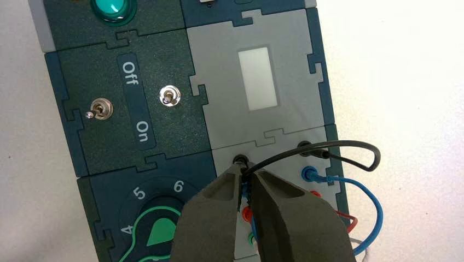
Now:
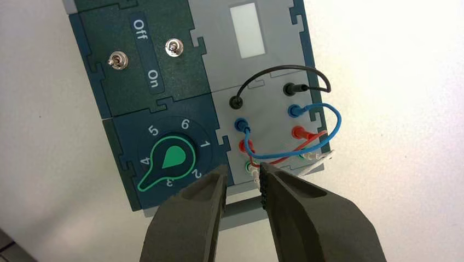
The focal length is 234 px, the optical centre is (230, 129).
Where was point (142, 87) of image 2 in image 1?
[128, 141]
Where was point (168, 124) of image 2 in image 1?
[158, 185]
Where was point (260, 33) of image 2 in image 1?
[273, 82]
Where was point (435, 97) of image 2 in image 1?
[460, 149]
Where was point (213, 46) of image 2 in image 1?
[216, 95]
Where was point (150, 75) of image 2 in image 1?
[139, 127]
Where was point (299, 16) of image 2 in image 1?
[318, 64]
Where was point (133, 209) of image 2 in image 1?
out of view
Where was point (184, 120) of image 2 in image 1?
[177, 181]
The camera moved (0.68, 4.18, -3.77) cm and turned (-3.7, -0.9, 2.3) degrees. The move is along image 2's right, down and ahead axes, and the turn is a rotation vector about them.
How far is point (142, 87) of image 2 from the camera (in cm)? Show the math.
In image 1: (128, 141)
Lens distortion: small
With the camera's turn undone = (128, 141) rotated by (3.7, 0.9, -2.3) degrees = (133, 130)
Shift in y = 130 − 87 = 43 px
Pixels from centre = 130 − 129 = 1 px
Depth = (focal length × move down − pixels from centre × move ahead) / shift = (234 × 4.18 − 1 × (-3.77)) / 43 = (978.12 − (-3.77)) / 43 = 981.89 / 43 = 22.8 cm
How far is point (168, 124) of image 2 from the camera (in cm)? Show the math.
In image 1: (158, 185)
Lens distortion: small
With the camera's turn undone = (158, 185) rotated by (3.7, 0.9, -2.3) degrees = (165, 172)
Shift in y = 172 − 124 = 48 px
Pixels from centre = 172 − 129 = 43 px
Depth = (focal length × move down − pixels from centre × move ahead) / shift = (234 × 4.18 − 43 × (-3.77)) / 48 = (978.12 − (-162.11)) / 48 = 1140.23 / 48 = 23.8 cm
